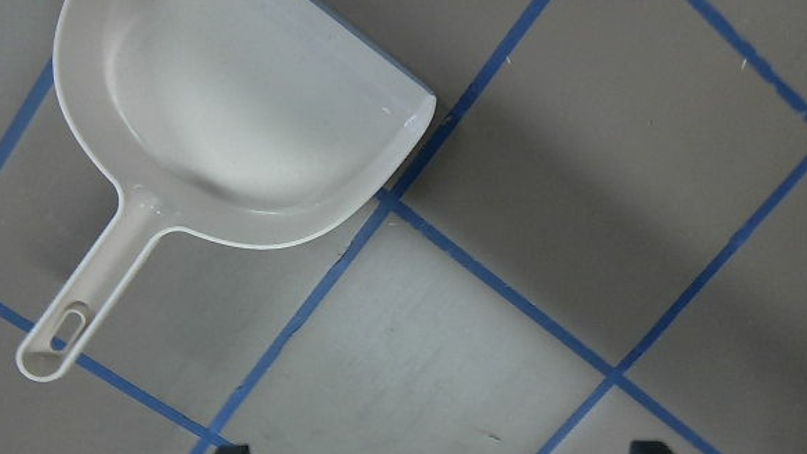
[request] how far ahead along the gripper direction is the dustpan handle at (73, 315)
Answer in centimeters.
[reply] 31.1 centimeters
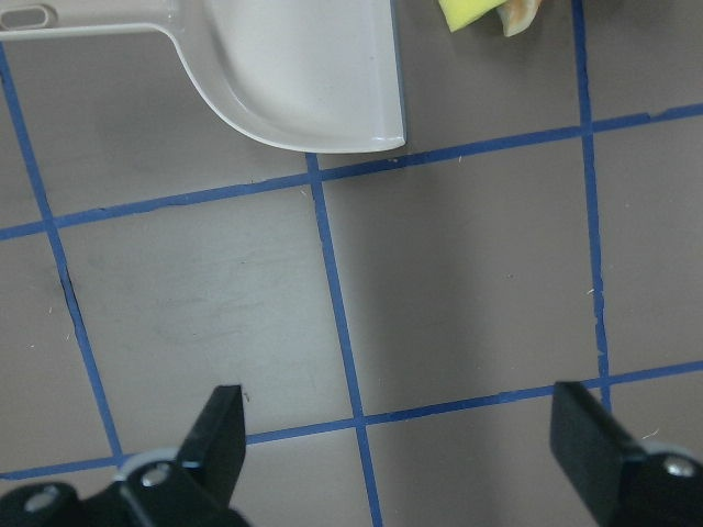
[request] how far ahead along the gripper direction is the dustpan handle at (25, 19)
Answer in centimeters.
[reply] 21.3 centimeters
